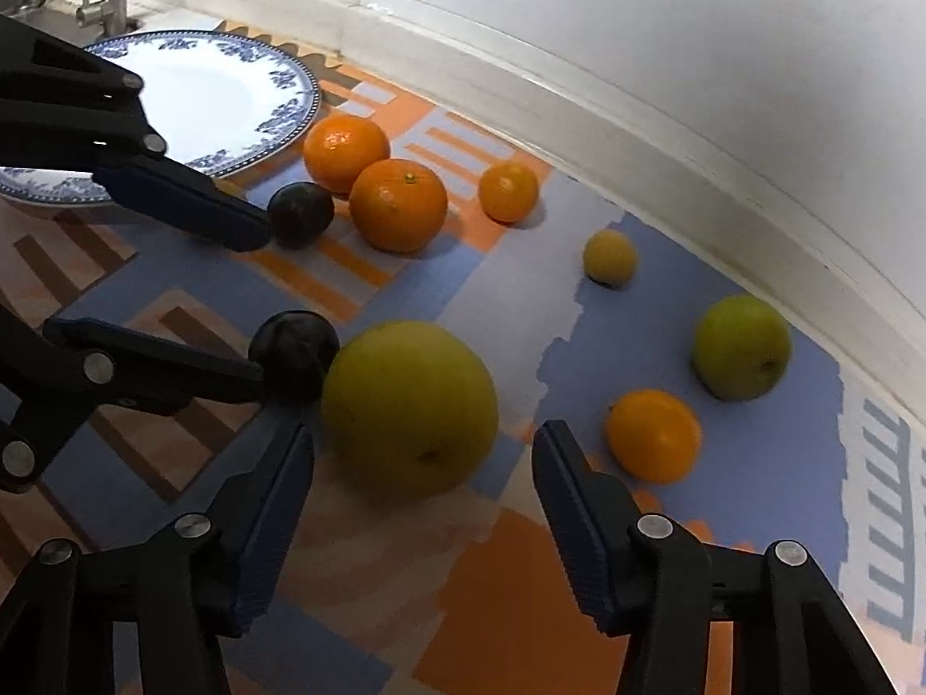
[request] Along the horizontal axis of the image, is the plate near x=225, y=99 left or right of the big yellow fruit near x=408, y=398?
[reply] left
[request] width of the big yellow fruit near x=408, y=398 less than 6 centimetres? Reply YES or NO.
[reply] YES.
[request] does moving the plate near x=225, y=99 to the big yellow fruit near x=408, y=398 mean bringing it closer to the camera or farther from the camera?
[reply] closer
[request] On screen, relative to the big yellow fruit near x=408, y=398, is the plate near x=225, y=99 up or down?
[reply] up
